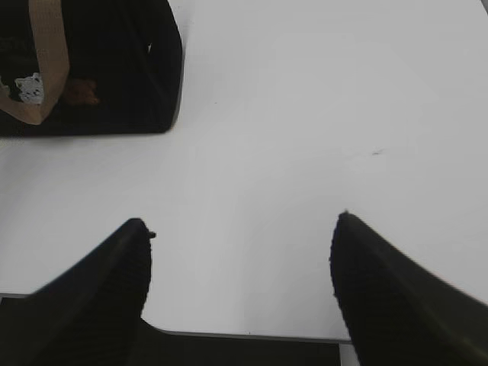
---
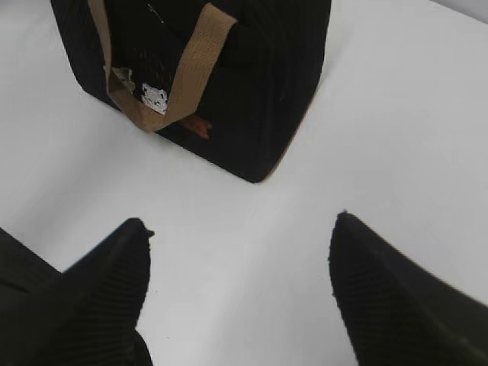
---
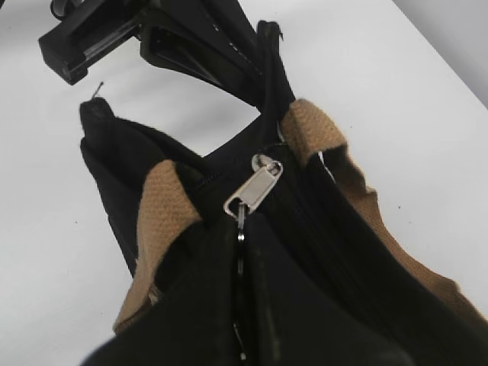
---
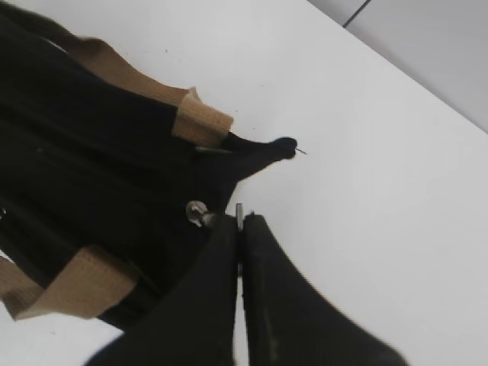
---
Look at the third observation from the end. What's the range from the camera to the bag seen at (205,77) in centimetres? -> 30.6
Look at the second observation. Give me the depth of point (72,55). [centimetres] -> 41.1
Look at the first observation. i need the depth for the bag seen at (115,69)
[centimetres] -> 36.5
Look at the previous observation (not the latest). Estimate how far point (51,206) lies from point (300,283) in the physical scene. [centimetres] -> 30.4
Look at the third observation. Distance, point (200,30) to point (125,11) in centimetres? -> 3.9
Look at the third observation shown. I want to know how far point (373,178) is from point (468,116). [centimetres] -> 12.7
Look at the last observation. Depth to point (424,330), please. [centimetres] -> 39.3
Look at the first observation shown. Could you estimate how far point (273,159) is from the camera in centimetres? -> 39.9
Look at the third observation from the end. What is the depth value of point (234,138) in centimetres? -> 36.5
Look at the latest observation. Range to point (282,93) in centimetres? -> 39.9
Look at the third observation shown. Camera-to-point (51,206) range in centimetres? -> 32.6
